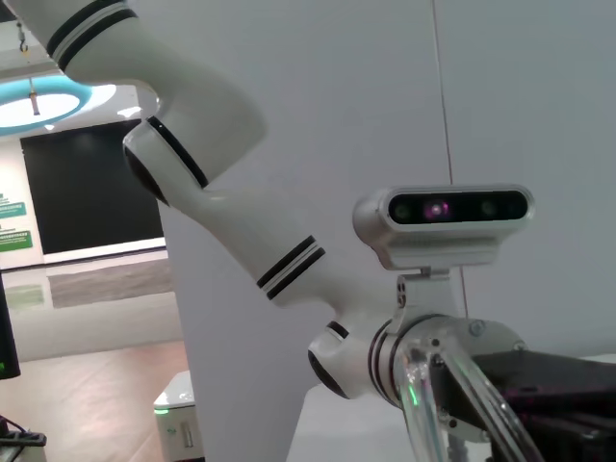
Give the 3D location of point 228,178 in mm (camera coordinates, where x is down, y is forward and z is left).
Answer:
(-74, 779, 115)

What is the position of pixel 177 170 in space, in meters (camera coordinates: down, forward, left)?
(-0.046, 0.425, 0.100)

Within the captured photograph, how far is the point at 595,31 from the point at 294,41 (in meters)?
0.369

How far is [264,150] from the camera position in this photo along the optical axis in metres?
0.770

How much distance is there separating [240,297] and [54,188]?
18.642 ft

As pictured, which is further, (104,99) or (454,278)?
(104,99)

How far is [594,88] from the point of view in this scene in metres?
0.727

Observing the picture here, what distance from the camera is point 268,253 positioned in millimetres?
434

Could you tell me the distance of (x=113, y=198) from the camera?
5.862 m

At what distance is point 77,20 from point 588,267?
65.3cm

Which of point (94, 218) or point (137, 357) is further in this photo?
point (94, 218)

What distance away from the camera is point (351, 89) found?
74.8 cm

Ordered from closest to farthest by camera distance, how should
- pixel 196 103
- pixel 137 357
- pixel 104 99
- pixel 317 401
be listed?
pixel 196 103, pixel 317 401, pixel 137 357, pixel 104 99

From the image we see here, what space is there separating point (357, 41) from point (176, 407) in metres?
1.772

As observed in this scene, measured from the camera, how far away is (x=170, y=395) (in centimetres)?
226.0

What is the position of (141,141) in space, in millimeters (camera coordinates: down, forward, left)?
(-67, 425, 126)

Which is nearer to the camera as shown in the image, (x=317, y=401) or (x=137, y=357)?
(x=317, y=401)

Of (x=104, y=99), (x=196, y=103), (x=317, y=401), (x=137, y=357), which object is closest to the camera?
(x=196, y=103)

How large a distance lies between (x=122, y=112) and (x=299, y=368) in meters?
5.392

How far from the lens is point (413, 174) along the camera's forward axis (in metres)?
0.758

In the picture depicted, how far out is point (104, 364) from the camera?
367.6cm

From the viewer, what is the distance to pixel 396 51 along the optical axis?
0.737m

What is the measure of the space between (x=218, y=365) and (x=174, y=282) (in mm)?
130
